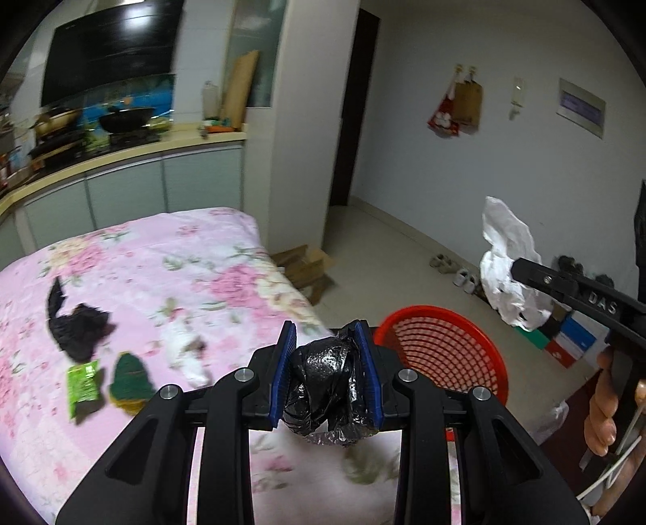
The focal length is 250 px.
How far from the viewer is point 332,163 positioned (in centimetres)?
103.8

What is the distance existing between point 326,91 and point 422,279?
1.27m

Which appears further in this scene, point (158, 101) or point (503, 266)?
point (158, 101)

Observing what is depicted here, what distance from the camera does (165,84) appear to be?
918 millimetres

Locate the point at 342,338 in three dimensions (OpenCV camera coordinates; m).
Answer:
(0.009, 0.031, 0.107)

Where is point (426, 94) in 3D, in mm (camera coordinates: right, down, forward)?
(814, -1356, 1470)

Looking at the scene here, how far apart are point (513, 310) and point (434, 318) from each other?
0.656ft

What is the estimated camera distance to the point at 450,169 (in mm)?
1596

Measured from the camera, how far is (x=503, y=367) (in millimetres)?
258

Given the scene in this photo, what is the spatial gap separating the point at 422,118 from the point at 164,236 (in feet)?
6.49

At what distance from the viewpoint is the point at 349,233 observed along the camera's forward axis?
6.443 ft

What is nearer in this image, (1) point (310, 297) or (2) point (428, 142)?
(1) point (310, 297)

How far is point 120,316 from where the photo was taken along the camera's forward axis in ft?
0.73

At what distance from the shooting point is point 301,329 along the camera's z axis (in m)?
0.26

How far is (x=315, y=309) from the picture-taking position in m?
1.23

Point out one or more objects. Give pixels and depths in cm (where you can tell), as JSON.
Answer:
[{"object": "white paper", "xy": [505, 258], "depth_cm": 15.7}, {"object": "green wrapper", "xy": [83, 388]}, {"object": "pink floral tablecloth", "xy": [161, 283], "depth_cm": 27.6}, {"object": "white tissue", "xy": [185, 351], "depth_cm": 21.1}, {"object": "green-yellow sponge", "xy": [129, 381], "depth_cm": 14.4}, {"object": "crumpled black plastic bag", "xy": [329, 389], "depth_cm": 8.6}]

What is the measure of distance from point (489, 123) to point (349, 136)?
1.25m

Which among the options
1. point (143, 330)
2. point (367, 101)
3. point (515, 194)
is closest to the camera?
point (143, 330)
